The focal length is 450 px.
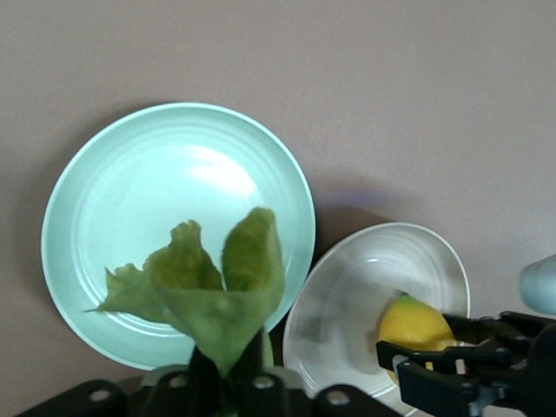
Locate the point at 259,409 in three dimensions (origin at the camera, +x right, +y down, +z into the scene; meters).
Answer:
(-0.005, 0.048, 0.108)

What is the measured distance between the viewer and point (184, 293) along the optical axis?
13.5 centimetres

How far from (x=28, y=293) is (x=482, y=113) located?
42.6cm

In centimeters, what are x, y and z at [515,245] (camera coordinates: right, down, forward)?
(25.6, 4.0, 49.1)

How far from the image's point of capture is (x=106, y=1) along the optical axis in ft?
0.956

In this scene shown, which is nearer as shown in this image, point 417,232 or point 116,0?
point 116,0

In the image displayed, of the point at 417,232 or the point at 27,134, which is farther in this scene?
the point at 417,232

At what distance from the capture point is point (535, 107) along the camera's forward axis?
46.5 cm

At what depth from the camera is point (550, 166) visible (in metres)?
0.490

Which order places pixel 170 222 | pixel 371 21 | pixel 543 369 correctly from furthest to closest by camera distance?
pixel 371 21, pixel 170 222, pixel 543 369

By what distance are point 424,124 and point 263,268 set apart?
1.061ft

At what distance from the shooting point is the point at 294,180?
0.347 m

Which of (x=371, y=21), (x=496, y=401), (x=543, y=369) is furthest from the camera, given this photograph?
(x=371, y=21)

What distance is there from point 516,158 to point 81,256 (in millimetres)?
425

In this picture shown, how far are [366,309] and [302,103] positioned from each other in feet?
0.655

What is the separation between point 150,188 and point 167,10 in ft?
0.416

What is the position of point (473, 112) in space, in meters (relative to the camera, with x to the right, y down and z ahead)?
(0.189, -0.093, 0.434)

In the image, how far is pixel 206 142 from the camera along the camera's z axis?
0.324 m

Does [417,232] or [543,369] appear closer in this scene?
[543,369]

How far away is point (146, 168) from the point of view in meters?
0.316

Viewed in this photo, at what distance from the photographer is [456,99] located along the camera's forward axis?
1.387 feet

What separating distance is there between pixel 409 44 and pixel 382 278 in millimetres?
212

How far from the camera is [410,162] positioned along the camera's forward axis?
1.364ft
